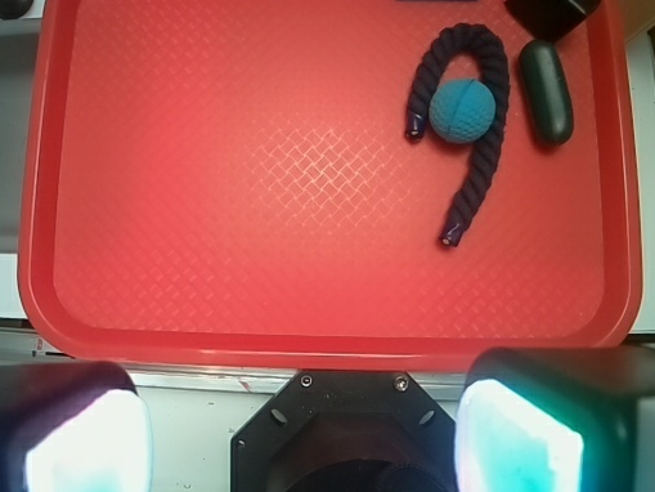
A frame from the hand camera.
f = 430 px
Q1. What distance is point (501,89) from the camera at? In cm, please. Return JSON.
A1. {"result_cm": 30.1}

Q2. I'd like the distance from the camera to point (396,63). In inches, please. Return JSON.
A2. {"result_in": 12.4}

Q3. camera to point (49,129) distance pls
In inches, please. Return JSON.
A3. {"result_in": 11.2}

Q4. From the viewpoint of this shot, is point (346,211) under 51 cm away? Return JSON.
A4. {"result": true}

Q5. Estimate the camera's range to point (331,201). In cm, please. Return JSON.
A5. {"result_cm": 30.1}

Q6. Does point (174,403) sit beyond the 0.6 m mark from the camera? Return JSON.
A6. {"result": false}

